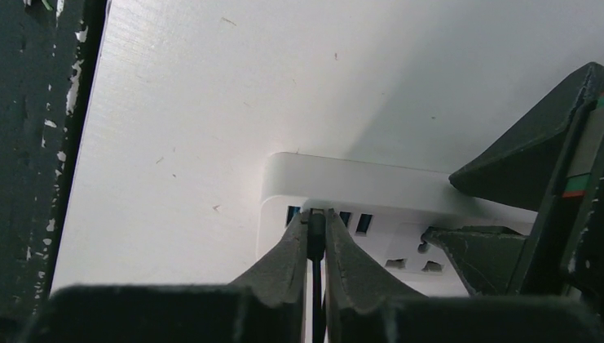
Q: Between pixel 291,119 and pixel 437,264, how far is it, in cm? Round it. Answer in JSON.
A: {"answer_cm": 10}
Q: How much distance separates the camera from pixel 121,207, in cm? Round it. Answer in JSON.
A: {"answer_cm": 19}
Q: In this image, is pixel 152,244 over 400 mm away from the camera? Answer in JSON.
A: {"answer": false}
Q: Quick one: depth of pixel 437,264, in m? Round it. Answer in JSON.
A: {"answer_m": 0.17}
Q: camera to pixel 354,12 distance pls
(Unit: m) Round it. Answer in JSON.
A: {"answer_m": 0.13}
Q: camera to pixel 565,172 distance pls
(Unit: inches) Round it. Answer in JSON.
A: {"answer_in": 3}
